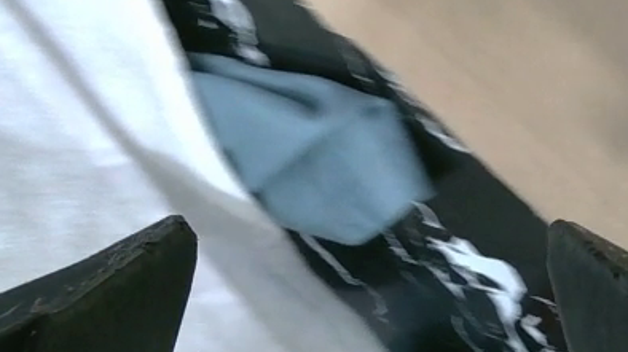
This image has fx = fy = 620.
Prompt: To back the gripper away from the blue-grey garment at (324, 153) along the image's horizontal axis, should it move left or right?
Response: right

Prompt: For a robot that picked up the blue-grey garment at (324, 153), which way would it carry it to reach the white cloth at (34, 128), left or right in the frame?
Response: left

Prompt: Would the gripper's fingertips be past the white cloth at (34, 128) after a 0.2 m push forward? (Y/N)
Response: Y

